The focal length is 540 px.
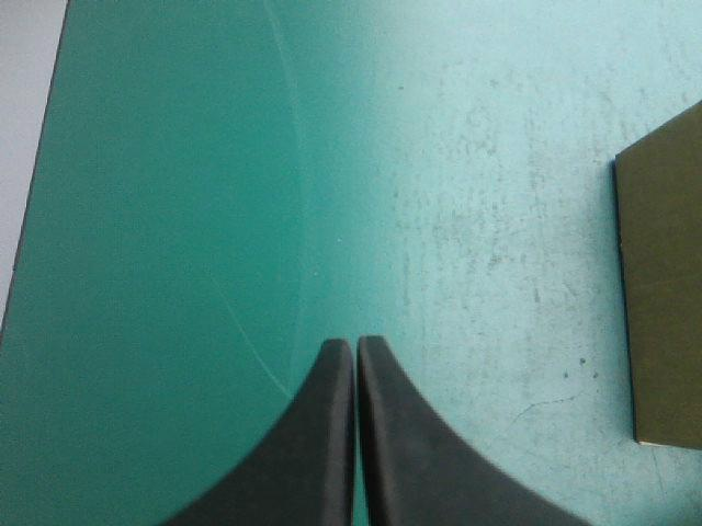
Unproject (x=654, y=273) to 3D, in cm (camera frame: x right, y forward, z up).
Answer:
(17.1, 30.5, -2.1)

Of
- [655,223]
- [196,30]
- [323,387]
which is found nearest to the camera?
[323,387]

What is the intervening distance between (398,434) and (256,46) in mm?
390

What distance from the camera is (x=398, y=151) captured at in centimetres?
37.6

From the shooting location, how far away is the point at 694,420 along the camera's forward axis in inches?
10.32

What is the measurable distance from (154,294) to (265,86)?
17.2 cm

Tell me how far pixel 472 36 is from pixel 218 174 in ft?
0.69

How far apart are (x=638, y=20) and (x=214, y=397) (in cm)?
39.0

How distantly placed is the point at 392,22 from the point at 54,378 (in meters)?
0.34

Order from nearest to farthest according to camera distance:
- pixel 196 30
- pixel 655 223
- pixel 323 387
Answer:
pixel 323 387
pixel 655 223
pixel 196 30

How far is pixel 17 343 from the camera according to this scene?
1.131 ft

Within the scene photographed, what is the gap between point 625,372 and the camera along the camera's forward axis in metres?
0.32

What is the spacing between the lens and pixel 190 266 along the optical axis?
0.37m

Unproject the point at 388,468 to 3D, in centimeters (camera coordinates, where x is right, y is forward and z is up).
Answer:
(0.5, 7.0, -3.0)

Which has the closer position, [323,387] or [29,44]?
[323,387]

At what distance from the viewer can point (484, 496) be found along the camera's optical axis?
0.06 m

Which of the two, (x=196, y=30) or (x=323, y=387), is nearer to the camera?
(x=323, y=387)

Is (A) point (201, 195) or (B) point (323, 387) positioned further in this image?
(A) point (201, 195)

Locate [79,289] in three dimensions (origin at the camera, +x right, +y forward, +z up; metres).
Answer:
(-0.174, 0.357, -0.035)

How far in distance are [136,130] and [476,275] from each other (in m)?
0.26

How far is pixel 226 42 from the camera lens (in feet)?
1.38

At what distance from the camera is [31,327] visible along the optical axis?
34.8 cm

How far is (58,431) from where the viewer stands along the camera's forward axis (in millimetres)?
330
